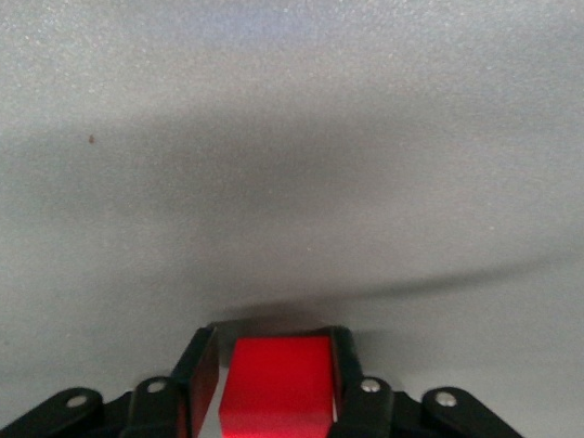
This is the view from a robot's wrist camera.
[request] Estimate the real-world distance between the spot at x=117, y=257 and the spot at x=458, y=187. (in centimetres)
[reply] 11.6
[request] Determine whether the spot at x=8, y=131 is positioned at a distance of less than 20 centimetres from the camera. (yes/no)
[reply] Yes
[request] Quick check: how far is the spot at x=8, y=131 from the spot at x=261, y=86 in centimetres?
[reply] 8.1
[request] Is the spot at x=204, y=273 less than 20 centimetres out from the lens? (yes/no)
[reply] Yes
[request] what is distance of the spot at x=458, y=187 to the camera
(in centimetres)
[reply] 13.2
[request] How far would I have to move to get from the spot at x=204, y=273 to the spot at x=426, y=126 in a straight line in centimetres?
[reply] 8.7
